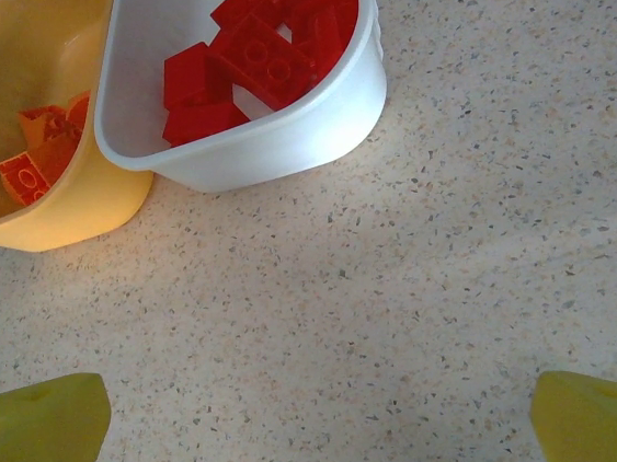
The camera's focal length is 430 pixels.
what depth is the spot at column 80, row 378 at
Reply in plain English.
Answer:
Estimated at 86 mm.
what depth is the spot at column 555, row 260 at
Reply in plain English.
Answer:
Estimated at 176 mm.
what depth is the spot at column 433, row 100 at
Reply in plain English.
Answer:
Estimated at 225 mm.
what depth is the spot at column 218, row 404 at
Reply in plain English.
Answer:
Estimated at 223 mm.
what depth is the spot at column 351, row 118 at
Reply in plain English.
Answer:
Estimated at 205 mm.
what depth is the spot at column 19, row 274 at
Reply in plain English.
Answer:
Estimated at 339 mm.
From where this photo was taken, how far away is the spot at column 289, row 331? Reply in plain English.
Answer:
Close to 218 mm.
